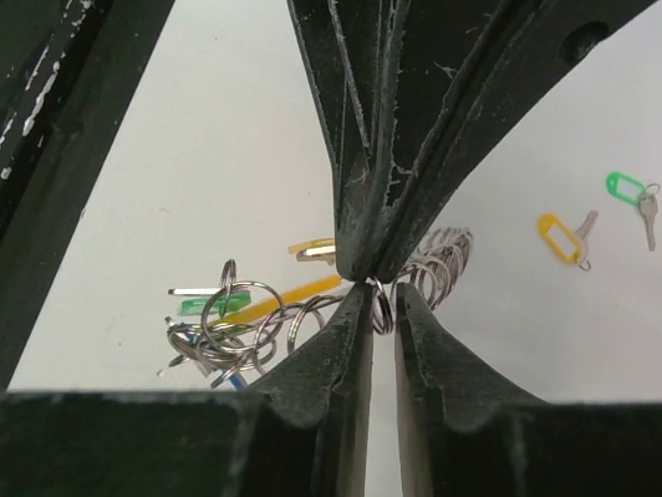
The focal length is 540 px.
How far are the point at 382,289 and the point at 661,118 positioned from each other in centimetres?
49.2

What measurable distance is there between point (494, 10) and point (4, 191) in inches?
11.99

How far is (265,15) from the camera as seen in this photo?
1.216 feet

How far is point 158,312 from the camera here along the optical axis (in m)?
0.33

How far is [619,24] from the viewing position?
0.274 ft

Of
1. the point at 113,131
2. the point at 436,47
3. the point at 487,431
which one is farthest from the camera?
the point at 113,131

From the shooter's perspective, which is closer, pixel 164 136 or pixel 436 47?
pixel 436 47

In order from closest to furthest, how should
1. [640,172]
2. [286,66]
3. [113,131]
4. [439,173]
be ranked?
1. [439,173]
2. [113,131]
3. [286,66]
4. [640,172]

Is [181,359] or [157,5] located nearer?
[181,359]

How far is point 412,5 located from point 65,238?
0.29 metres

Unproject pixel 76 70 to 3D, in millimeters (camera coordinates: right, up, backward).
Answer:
(-151, 107, -334)

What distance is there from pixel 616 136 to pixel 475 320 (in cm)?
23.3

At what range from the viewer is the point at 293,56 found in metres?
0.37

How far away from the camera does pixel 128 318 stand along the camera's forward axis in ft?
1.05

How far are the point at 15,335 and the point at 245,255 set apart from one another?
129mm

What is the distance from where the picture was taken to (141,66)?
0.35 meters

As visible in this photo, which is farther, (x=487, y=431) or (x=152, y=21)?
(x=152, y=21)

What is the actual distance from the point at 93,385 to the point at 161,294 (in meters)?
0.06

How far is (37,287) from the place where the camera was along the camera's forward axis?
313 mm

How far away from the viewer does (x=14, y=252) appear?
31.2 centimetres

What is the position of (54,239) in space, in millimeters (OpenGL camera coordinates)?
(-155, 5, -319)

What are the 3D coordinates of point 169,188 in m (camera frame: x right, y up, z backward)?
(-0.097, 0.037, -0.337)

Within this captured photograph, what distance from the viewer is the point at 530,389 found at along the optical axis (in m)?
0.40
